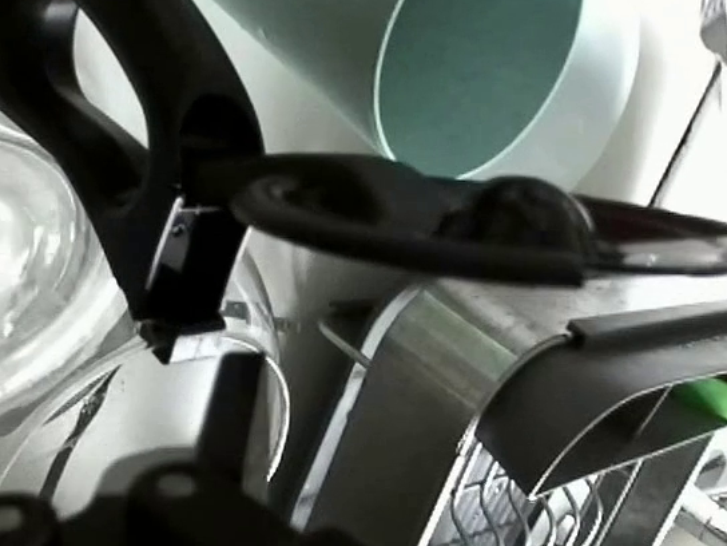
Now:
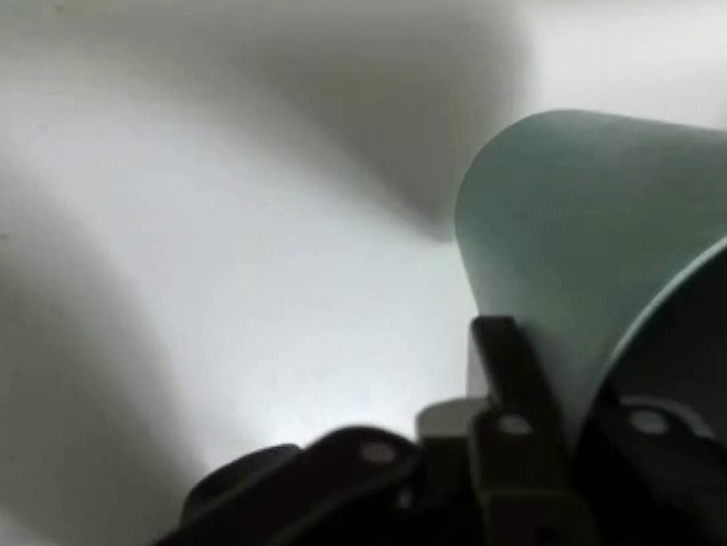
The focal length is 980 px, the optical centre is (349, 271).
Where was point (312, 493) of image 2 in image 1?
on the gripper
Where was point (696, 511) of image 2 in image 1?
on the gripper
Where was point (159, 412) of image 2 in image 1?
out of view
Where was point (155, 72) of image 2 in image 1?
out of view
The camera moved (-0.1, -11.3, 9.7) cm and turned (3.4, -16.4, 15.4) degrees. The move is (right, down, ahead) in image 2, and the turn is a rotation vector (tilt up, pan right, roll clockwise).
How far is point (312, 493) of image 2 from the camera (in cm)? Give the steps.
In image 1: it moves with the camera, so can't triangulate
Depth by eye: about 11.1 cm
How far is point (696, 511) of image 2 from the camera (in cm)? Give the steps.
In image 1: it moves with the camera, so can't triangulate
Depth by eye: about 10.0 cm
